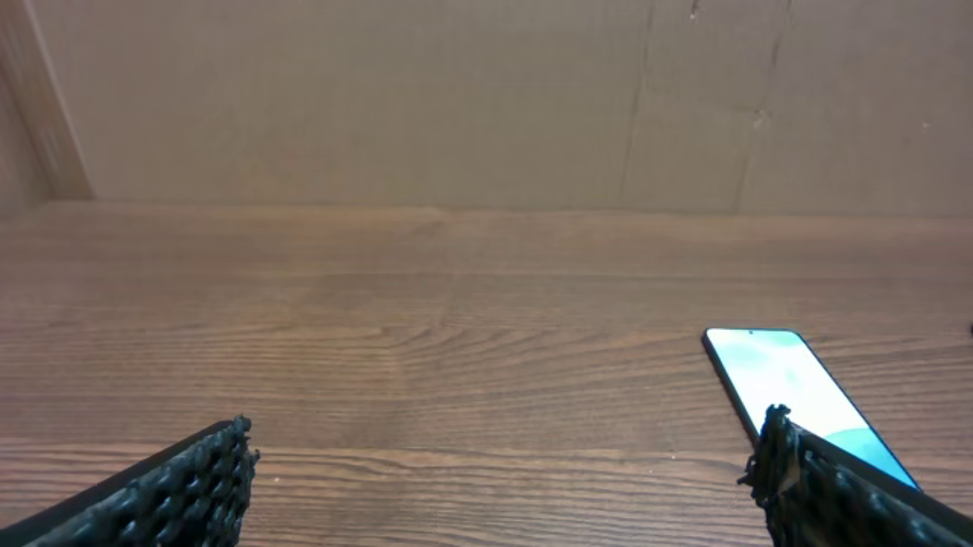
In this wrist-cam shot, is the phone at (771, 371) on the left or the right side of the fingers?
right
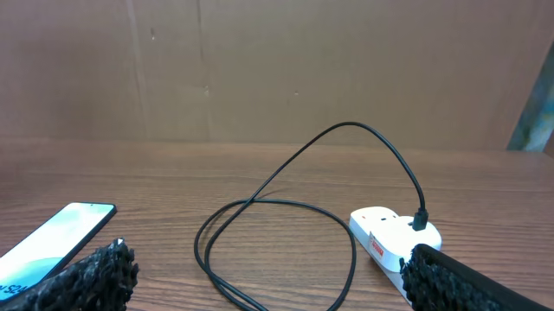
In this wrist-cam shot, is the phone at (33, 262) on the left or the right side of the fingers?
left
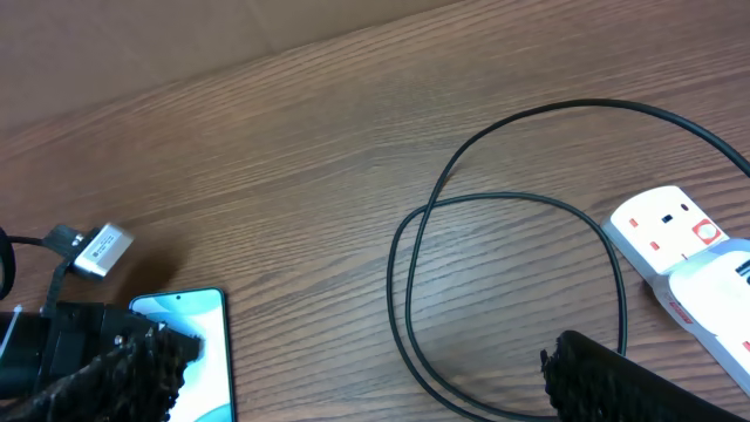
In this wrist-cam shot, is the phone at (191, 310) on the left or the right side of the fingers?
left
